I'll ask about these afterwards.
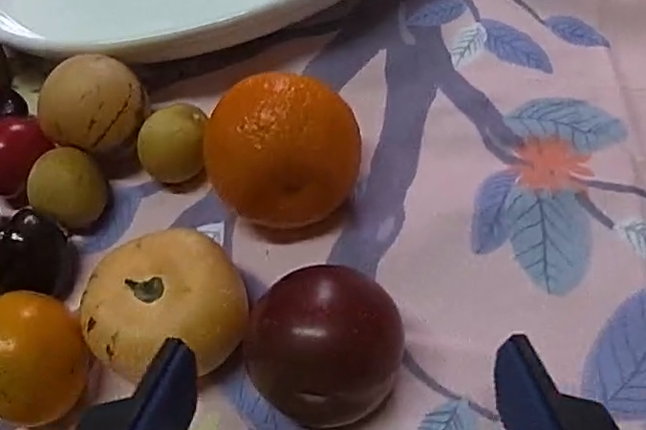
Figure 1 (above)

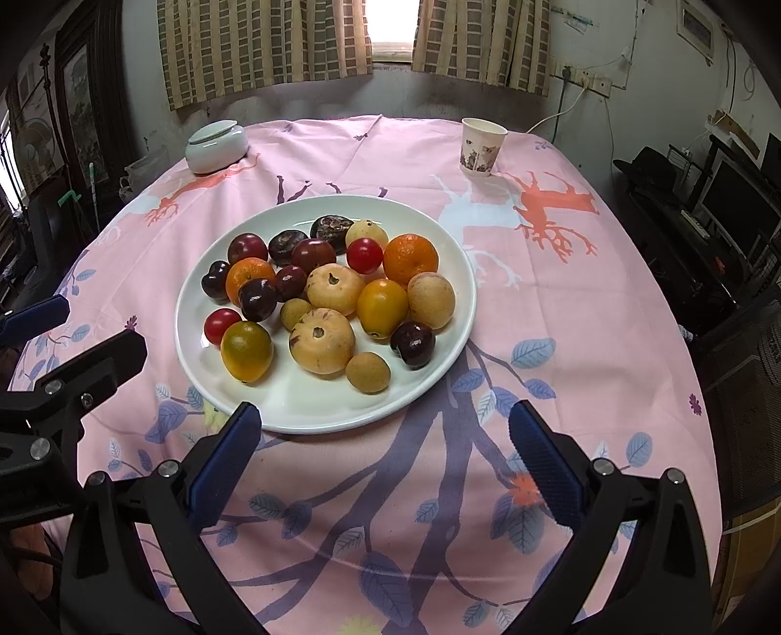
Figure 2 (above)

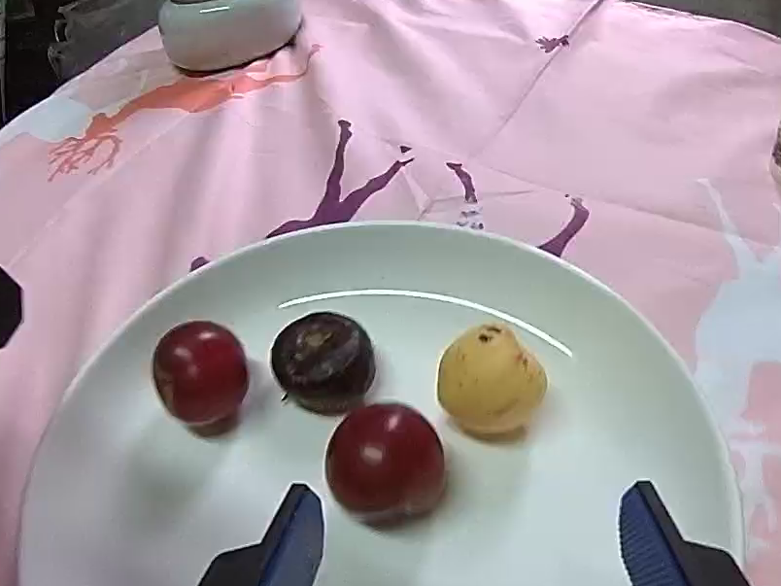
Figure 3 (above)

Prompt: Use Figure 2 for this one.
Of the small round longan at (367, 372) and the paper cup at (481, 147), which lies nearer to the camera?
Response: The small round longan.

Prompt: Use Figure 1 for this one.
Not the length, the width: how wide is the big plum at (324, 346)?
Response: roughly 39mm

